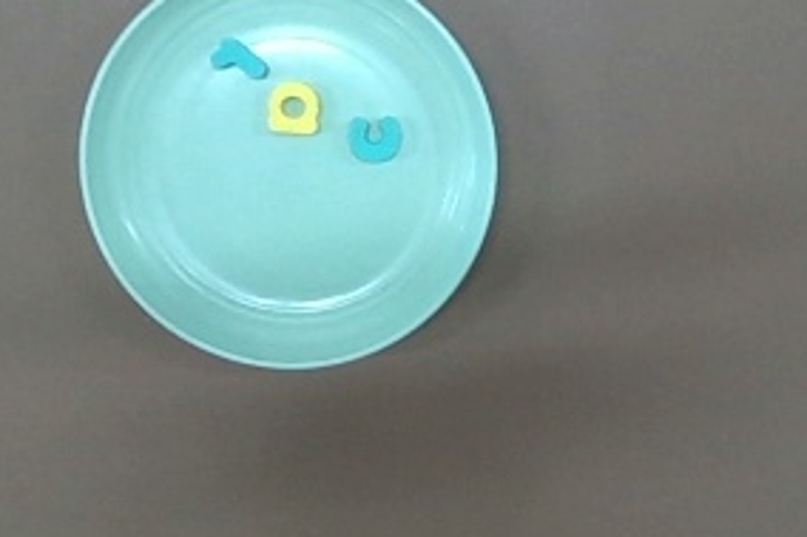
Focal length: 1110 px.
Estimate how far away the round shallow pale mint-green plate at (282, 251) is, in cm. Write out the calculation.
Real size ≈ 19.6 cm
Opposite edges: (80, 161), (495, 161)
Size in the image = 495 − 80 = 415 px
Distance = focal length × real size / size in the image = 1110 × 19.6 / 415 = 52.4 cm
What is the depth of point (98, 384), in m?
0.562
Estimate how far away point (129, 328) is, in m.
0.558
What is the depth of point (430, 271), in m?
0.537
